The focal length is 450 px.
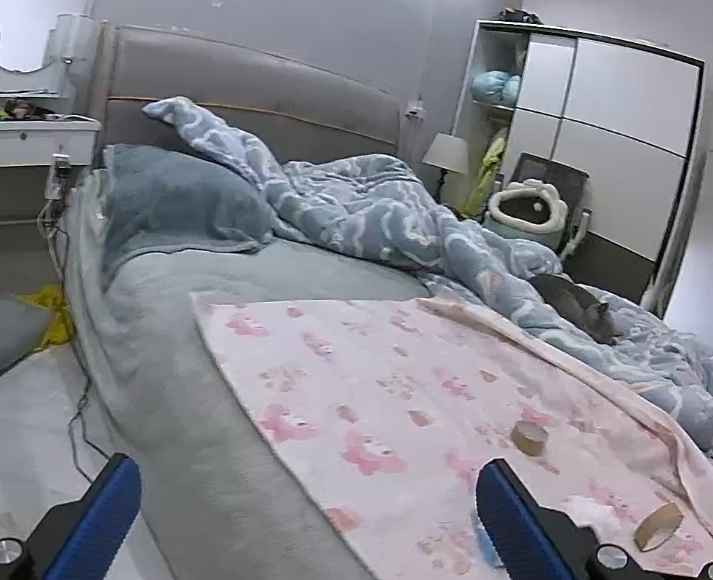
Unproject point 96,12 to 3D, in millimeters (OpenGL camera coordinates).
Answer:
(-916, 1081, -1226)

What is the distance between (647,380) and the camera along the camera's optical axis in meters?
0.567

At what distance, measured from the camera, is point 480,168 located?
2.794 meters

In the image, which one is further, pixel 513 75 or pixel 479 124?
pixel 479 124

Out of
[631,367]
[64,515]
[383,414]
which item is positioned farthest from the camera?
[631,367]

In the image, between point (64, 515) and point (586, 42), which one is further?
point (586, 42)

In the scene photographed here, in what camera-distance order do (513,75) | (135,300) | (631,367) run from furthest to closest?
(513,75)
(135,300)
(631,367)

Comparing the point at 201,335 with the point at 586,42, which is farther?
the point at 586,42

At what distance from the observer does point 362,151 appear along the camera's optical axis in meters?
2.073

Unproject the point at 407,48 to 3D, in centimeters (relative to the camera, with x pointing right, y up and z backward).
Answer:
(31.8, 136.3, -225.6)

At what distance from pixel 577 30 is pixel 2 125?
277.8 cm

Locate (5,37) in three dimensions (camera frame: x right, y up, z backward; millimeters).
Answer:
(-1179, 951, -1021)

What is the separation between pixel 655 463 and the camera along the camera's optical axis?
473mm

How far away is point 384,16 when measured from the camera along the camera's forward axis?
207.8 centimetres

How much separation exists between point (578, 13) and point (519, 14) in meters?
0.506

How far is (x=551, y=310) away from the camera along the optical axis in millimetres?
833

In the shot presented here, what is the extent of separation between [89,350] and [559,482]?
92.9 centimetres

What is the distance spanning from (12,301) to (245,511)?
1207 millimetres

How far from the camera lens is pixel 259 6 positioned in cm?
165.2

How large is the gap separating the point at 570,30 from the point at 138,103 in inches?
91.81

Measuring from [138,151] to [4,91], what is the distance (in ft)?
2.160

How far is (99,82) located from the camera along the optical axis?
124.9 cm

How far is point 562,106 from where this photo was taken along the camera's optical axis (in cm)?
222.4
